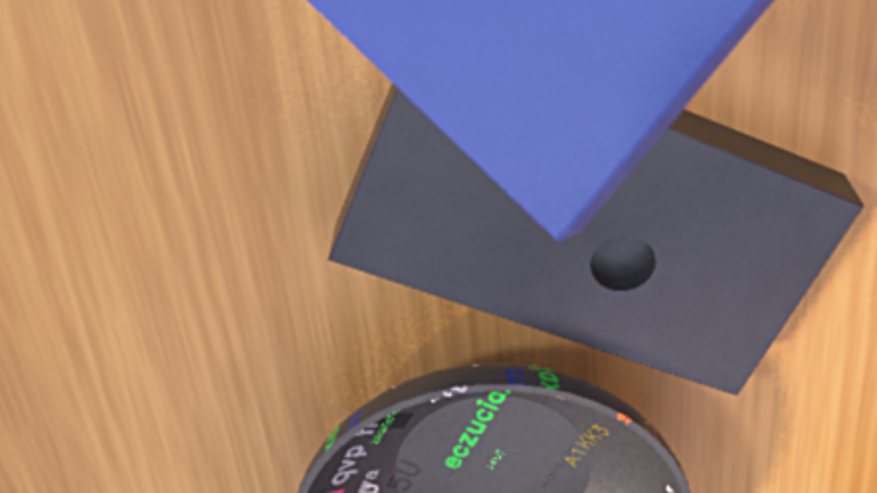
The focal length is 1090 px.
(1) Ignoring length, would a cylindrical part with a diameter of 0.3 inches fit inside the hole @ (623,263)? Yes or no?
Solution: Yes
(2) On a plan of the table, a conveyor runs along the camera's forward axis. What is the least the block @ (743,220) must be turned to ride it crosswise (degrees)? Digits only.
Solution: 21
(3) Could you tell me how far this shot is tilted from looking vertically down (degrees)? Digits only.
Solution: 31
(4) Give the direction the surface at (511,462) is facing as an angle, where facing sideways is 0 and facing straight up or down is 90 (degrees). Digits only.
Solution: 90
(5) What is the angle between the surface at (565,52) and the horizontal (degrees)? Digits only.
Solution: 33
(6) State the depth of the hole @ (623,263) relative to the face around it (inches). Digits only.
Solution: 0.3
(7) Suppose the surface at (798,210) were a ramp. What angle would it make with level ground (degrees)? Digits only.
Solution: 0
